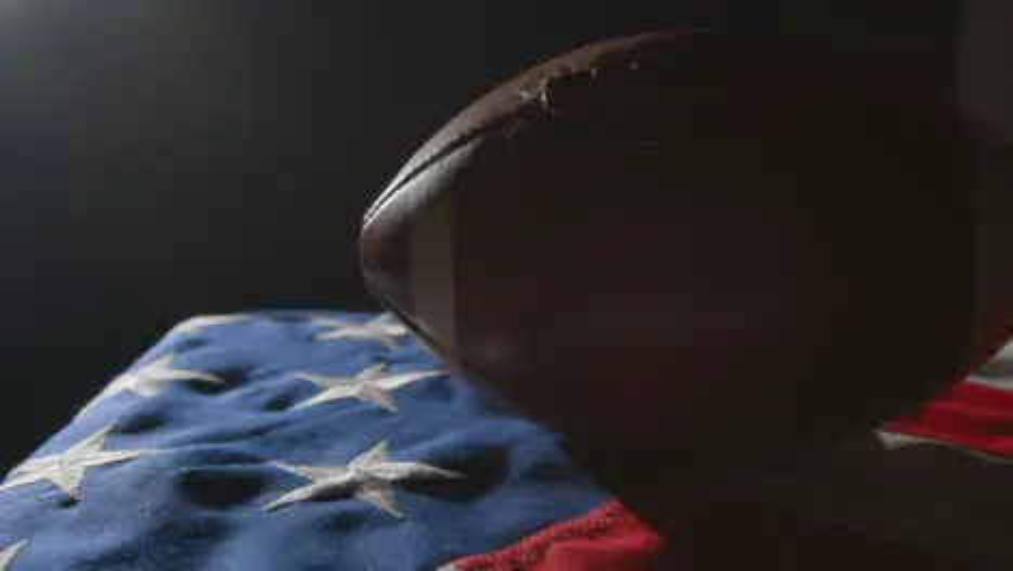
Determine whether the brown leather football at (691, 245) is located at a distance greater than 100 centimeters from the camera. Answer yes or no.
no
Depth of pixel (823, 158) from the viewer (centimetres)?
60.2
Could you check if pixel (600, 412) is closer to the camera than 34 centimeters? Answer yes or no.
no
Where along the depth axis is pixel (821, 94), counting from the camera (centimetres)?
61.7
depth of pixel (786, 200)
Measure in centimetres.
59.7
